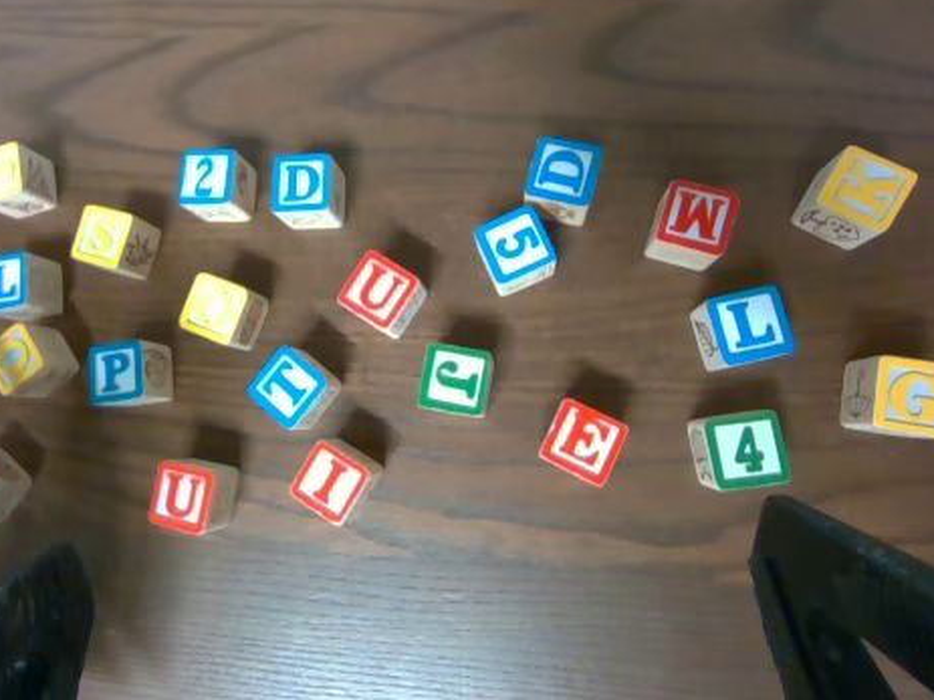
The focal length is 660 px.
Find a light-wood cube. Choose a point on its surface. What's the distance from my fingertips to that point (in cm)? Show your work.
Where the fingertips would meet: at (397, 574), depth ≈ 9.5 cm
Light-wood cube: at (13, 174), depth ≈ 36.2 cm
Ahead = object depth - fingertip depth = 36.2 - 9.5 = 26.7 cm
Right of the fingertips ≈ -21.5 cm
Down from the fingertips ≈ -12.4 cm
Total distance = √(ahead² + right² + down²) = √(26.7² + (-21.5)² + (-12.4)²) = 36.5 cm
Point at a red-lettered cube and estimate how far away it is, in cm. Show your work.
Position in the image: (581, 446)
Edges: (552, 427), (615, 457)
Size in the image = √((615 - 552)² + (457 - 427)²) = 70 px
Physical size ≈ 3.0 cm
Distance from the camera = focal length · physical size / size in the image = 660 · 3.0 / 70 = 28.3 cm
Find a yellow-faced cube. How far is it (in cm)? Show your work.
Position in the image: (224, 313)
Edges: (188, 298), (260, 326)
Size in the image = √((260 - 188)² + (326 - 298)²) = 77 px
Physical size ≈ 3.8 cm
Distance from the camera = focal length · physical size / size in the image = 660 · 3.8 / 77 = 32.6 cm
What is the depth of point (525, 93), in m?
0.345
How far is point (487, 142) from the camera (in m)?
0.345
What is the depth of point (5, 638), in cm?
7.7
